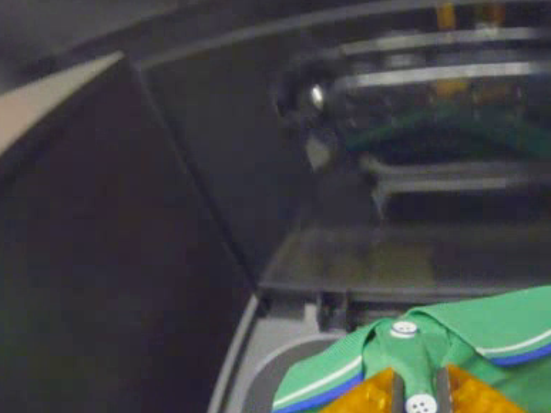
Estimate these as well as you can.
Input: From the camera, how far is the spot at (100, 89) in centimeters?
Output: Roughly 28.9 centimetres.
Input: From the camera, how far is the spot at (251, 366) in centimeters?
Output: Roughly 32.9 centimetres.
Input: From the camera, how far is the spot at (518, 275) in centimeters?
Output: Roughly 26.8 centimetres.
